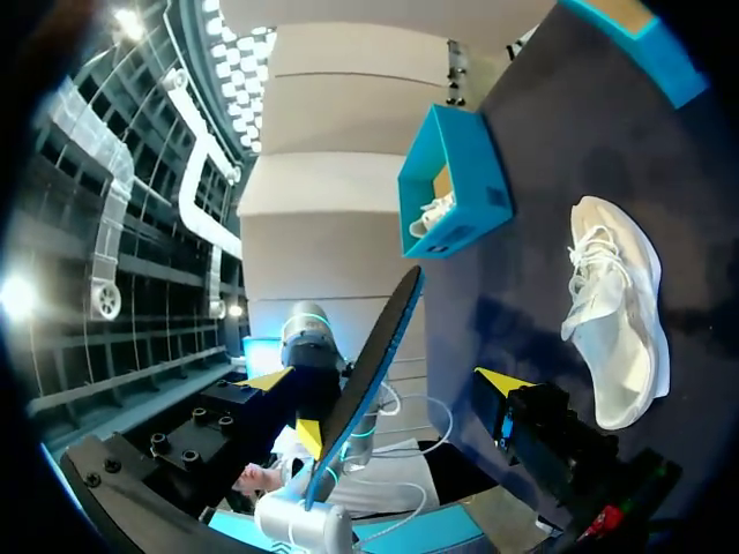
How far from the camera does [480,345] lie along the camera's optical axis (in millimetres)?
578

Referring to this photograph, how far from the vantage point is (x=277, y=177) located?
5.621ft

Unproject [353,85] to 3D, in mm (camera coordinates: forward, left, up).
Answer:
(1633, 283, 1772)

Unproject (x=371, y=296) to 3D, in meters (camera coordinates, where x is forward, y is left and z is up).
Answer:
(1.969, 0.115, -0.097)

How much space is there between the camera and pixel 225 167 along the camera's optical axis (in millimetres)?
5277

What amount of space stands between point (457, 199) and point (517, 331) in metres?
0.29

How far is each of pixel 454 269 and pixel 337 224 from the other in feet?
4.00

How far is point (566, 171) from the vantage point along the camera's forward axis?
28.7 centimetres

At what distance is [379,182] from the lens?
1.86 m

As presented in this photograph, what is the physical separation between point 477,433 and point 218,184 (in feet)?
26.75

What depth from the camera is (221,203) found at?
5955mm

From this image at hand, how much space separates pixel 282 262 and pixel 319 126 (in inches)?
49.24

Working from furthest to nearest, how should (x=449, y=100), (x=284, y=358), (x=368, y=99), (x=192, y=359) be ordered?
1. (x=192, y=359)
2. (x=449, y=100)
3. (x=368, y=99)
4. (x=284, y=358)

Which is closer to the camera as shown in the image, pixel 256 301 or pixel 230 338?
pixel 256 301

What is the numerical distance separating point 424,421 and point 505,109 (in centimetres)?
218.4

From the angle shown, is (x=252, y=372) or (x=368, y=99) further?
(x=368, y=99)

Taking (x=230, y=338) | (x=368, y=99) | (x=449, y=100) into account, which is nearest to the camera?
(x=368, y=99)

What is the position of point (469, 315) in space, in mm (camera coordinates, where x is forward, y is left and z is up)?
(640, -231, -87)

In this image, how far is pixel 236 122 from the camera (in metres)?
4.46

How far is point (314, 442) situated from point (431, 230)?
47.4cm

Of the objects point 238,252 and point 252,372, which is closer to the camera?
point 252,372

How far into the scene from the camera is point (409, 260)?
76.82 inches

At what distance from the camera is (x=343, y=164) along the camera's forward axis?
1.90 metres
